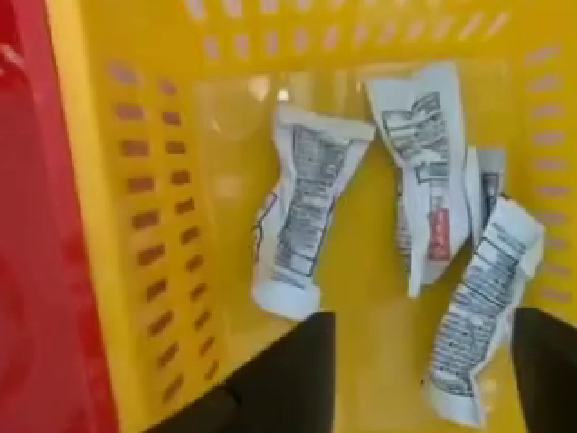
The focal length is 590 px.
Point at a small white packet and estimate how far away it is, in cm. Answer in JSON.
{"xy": [321, 144], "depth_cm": 15.0}
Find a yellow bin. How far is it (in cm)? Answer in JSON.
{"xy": [225, 17], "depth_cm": 12.1}
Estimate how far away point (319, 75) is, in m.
0.153
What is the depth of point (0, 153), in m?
0.144
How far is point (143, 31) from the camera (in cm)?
11.6
